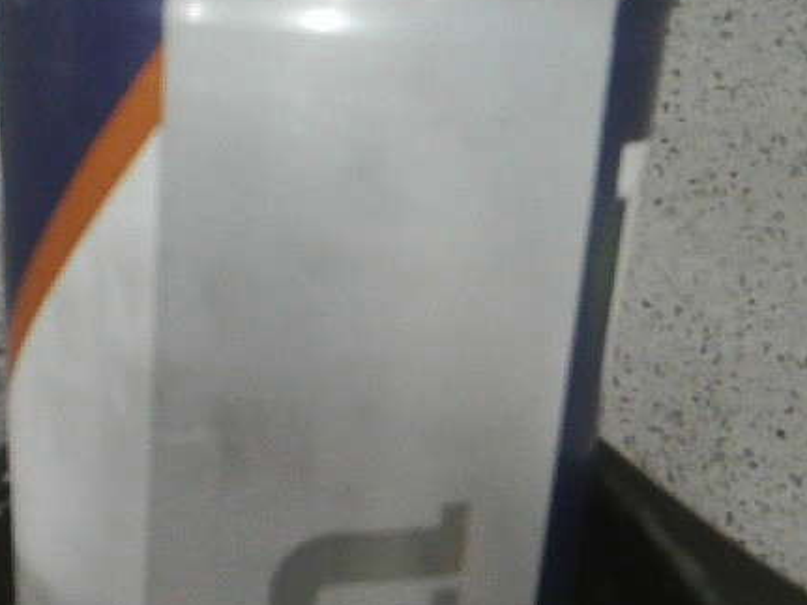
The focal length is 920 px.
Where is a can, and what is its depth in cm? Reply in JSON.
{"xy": [328, 73], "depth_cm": 6.6}
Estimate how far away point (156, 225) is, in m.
0.069
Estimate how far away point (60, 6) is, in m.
0.067
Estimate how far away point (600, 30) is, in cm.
7.2
